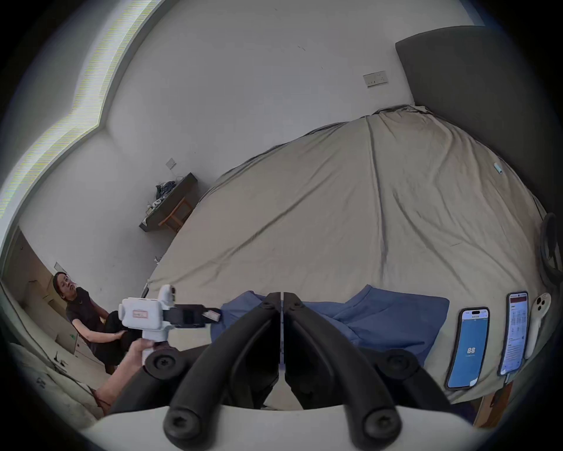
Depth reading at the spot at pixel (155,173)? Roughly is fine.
176 cm
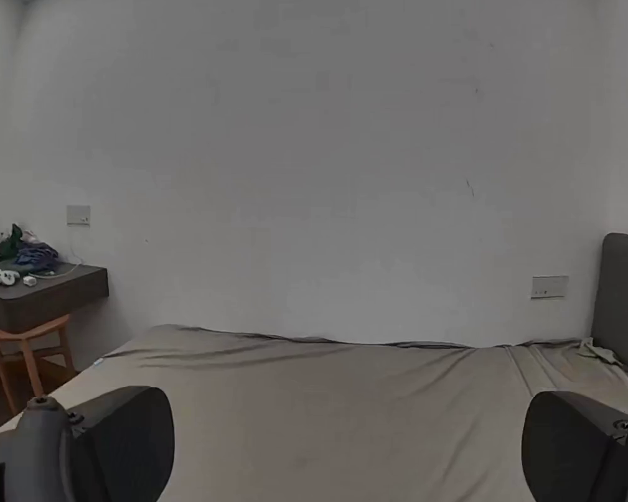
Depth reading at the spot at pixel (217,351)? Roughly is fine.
131 cm
